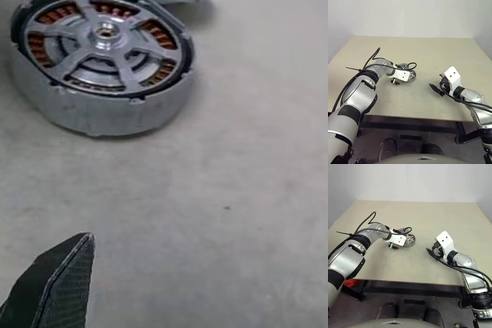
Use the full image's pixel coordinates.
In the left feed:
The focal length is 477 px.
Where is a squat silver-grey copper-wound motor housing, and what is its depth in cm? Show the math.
Location: (102, 63)
Edges: (12, 73), (193, 46)
Apparent size = sqrt((193 - 12)**2 + (73 - 46)**2) = 183 px
True size ~ 8.9 cm
Depth = focal length * true size / apparent size = 477 * 8.9 / 183 = 23.2 cm
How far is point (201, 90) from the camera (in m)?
0.259
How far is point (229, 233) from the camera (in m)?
0.200
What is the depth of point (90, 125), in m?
0.212
